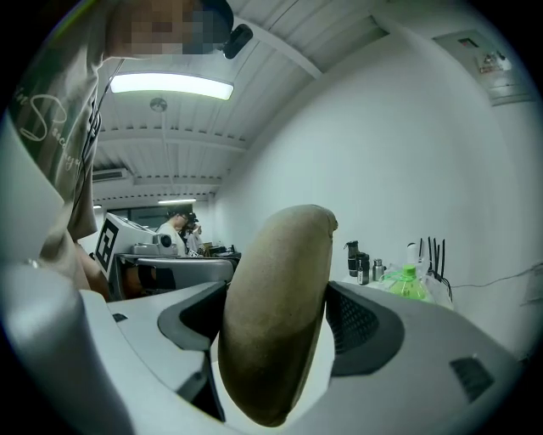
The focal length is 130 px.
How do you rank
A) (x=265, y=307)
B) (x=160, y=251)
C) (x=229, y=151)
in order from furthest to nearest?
(x=229, y=151)
(x=160, y=251)
(x=265, y=307)

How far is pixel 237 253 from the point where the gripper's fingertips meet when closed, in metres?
2.93

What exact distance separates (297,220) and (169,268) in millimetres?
124

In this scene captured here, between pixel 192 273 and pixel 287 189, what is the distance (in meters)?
1.50

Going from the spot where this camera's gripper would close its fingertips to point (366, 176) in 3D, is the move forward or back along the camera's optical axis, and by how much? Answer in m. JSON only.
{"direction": "forward", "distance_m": 0.710}

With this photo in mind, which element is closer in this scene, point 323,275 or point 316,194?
point 323,275

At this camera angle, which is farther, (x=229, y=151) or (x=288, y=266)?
(x=229, y=151)

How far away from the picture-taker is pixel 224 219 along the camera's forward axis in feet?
11.57

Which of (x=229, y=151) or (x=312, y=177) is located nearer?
(x=312, y=177)

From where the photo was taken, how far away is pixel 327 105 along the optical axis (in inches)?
37.27

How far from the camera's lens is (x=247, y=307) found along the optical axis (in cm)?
7.6

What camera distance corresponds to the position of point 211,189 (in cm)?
412.9

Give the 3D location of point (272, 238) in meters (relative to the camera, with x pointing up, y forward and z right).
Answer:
(-0.014, 0.096, -0.001)

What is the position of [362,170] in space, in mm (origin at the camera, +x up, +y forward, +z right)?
(386, 835, 686)

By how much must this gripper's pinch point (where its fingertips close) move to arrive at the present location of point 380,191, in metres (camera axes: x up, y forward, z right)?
(0.260, 0.647, 0.775)

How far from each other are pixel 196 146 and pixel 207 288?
9.285 feet

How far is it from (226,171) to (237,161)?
75.4 cm

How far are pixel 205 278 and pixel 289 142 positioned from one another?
1.66 metres

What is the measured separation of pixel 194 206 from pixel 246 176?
3.07m

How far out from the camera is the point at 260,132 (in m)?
1.88

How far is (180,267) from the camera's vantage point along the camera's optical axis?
3.89 inches

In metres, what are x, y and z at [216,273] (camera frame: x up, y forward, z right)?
(-0.049, 0.108, -0.052)

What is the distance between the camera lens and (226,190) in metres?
3.23

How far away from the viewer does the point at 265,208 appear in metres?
1.90

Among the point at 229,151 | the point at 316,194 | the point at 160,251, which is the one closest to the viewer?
the point at 160,251

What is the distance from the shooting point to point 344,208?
1.00 meters

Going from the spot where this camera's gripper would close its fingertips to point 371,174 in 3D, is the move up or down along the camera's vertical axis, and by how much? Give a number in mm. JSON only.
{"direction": "up", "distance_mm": 394}
